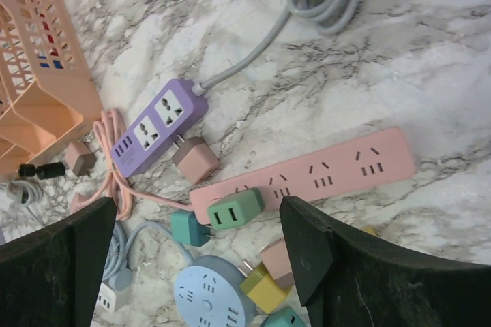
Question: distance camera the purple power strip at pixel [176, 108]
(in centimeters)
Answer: 34.3 cm.

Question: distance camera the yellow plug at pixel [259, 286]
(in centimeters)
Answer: 33.0 cm.

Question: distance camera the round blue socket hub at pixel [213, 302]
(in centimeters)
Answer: 36.8 cm.

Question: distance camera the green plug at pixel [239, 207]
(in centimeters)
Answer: 27.0 cm.

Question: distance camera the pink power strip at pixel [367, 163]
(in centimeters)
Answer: 25.0 cm.

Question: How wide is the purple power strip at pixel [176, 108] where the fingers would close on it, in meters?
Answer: 0.054 m.

